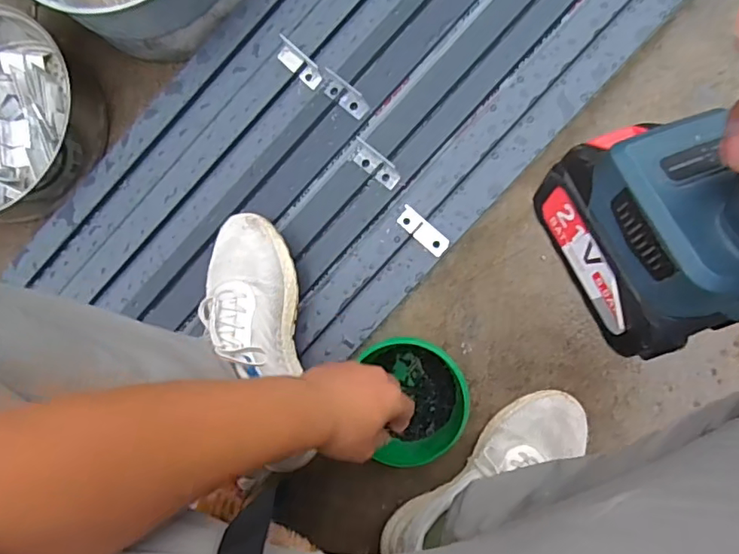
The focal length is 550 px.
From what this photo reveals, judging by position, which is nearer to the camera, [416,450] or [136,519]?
[136,519]

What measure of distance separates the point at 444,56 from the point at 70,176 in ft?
1.65

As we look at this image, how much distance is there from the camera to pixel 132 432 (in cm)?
28.2

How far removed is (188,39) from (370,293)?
38.7 centimetres

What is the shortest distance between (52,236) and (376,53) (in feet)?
1.54

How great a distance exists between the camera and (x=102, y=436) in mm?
269

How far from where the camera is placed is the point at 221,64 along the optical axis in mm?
689

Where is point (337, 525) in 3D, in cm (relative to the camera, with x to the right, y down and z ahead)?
(-3.9, 29.6, 65.9)

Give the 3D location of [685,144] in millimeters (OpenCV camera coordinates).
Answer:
(141, -59, 246)

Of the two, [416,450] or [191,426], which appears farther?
[416,450]

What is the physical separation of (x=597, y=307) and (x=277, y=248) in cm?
38.2

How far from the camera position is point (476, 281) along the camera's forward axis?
26.29 inches

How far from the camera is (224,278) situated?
60.5cm

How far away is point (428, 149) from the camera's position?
63.7cm

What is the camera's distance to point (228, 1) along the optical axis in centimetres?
66.8

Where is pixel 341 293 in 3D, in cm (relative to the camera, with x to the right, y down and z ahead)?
(-3.3, 1.9, 65.2)

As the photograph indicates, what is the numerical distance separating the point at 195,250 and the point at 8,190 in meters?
0.30

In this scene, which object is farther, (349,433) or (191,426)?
(349,433)

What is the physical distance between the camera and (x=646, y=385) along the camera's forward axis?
25.14 inches

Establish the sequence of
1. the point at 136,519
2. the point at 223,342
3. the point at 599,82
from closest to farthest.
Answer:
the point at 136,519 → the point at 223,342 → the point at 599,82

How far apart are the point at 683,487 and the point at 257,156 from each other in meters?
0.55

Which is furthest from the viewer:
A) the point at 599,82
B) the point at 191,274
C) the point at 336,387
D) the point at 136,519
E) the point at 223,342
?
the point at 191,274

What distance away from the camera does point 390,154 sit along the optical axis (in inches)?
25.08
